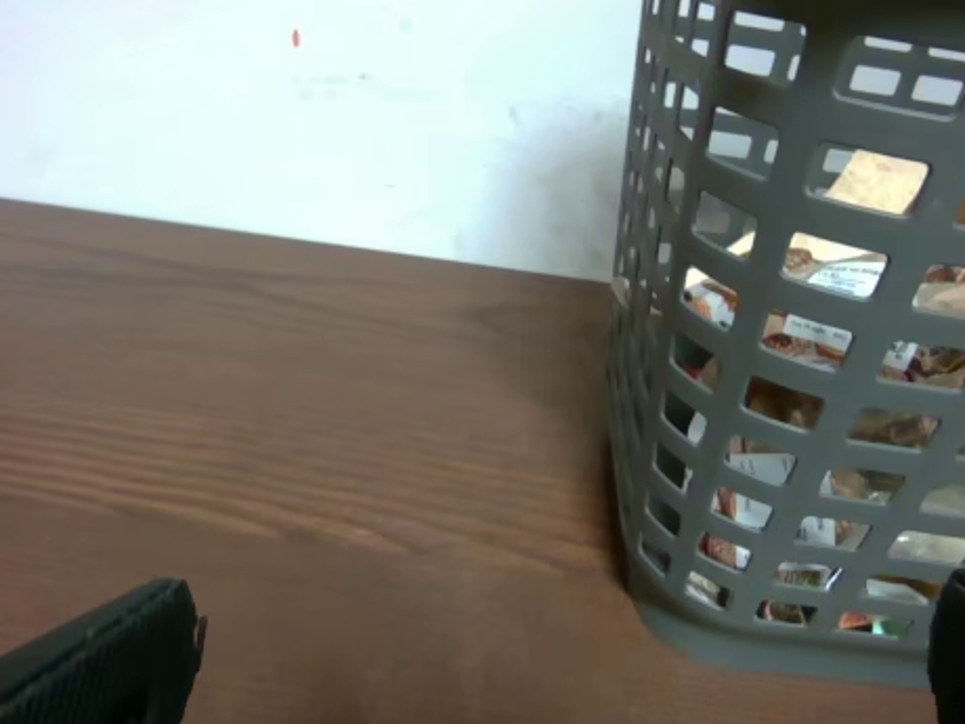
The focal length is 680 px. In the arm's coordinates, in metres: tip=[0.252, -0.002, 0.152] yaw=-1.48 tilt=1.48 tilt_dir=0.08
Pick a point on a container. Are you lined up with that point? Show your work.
Container: at (896, 315)
Spot straight below the gripper: below the picture
Offset right in the picture ~ 0.097 m
Offset up in the picture ~ 0.096 m
Picture right, in the arm's axes = (cos(yaw), sin(yaw)) = (cos(-1.48), sin(-1.48)) = (0.091, -0.996)
Picture up, in the arm's axes = (-sin(yaw), cos(yaw)) = (0.996, 0.091)
Move = offset right * picture right + offset up * picture up = 0.097 * (0.091, -0.996) + 0.096 * (0.996, 0.091) = (0.104, -0.088) m
New position = tip + move = (0.252, -0.002) + (0.104, -0.088) = (0.356, -0.090) m
Length of the move = sqrt(0.104**2 + (-0.088)**2) = 0.136 m
Lined up (within 0.02 m)? 0.136 >= 0.02, so no
